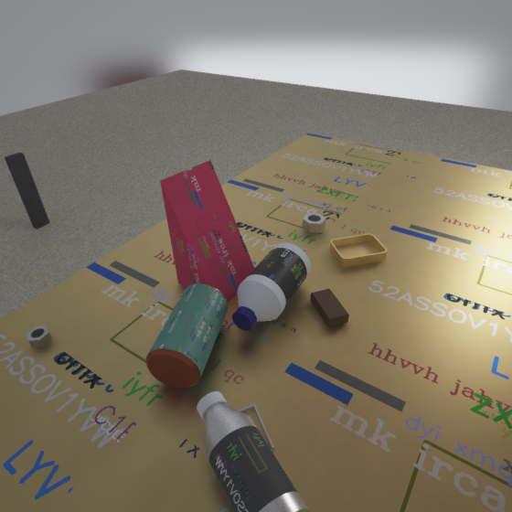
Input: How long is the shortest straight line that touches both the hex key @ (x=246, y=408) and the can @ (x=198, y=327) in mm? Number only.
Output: 55
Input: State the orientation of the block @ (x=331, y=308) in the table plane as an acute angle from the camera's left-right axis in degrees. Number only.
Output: 72
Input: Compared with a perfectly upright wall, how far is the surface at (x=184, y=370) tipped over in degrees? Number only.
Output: 0
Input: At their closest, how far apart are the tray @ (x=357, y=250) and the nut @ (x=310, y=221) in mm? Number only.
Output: 50
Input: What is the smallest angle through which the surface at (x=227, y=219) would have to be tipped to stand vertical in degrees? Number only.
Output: 27
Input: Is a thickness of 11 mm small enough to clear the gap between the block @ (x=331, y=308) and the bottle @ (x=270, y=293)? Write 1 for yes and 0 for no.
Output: 1
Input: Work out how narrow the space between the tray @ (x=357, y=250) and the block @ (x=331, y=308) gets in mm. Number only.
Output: 80
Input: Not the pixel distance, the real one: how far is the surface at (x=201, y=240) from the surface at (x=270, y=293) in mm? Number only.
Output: 129
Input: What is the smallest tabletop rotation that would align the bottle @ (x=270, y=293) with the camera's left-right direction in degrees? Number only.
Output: 61
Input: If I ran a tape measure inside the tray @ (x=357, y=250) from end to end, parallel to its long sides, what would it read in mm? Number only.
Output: 77
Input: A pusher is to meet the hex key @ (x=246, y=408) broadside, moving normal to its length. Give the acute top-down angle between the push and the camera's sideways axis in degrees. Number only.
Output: 21
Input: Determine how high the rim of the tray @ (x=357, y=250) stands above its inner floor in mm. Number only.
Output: 14
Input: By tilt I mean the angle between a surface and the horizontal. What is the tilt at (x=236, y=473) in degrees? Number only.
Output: 32
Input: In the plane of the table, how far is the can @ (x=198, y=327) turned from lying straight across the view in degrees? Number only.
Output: 77
